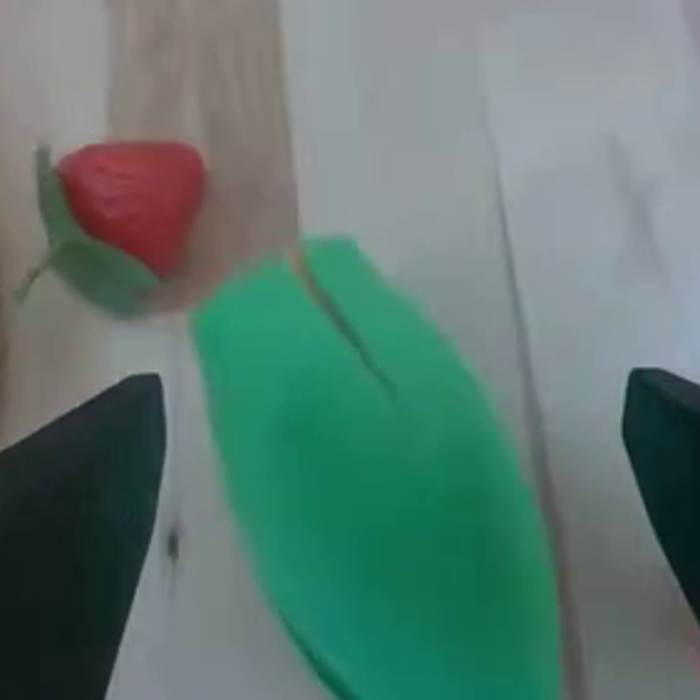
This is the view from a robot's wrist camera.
**Find the true width of the red strawberry at pixel (132, 182).**
roughly 3.1 cm

**Please tell me the depth of the red strawberry at pixel (132, 182) as seen from the camera.**
About 16.3 cm.

